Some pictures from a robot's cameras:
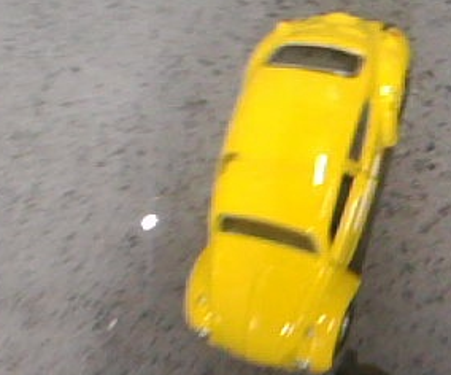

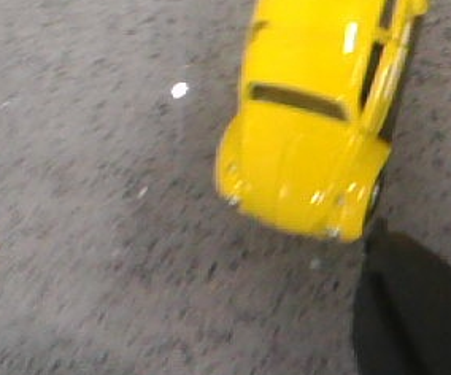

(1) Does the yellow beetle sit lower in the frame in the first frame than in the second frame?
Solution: yes
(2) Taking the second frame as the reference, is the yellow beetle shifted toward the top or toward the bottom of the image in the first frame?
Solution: toward the bottom
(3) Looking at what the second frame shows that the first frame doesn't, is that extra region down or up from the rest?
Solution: down
